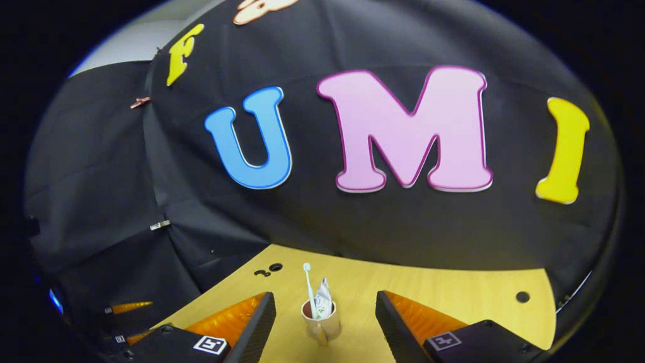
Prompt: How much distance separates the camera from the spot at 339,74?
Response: ~383 millimeters

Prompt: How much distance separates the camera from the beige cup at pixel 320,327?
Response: ~297 millimeters

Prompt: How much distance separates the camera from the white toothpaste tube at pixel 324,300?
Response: ~321 millimeters

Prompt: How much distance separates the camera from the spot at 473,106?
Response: ~297 millimeters

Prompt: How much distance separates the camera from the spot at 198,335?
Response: ~57 millimeters

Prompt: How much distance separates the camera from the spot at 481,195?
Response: ~353 millimeters

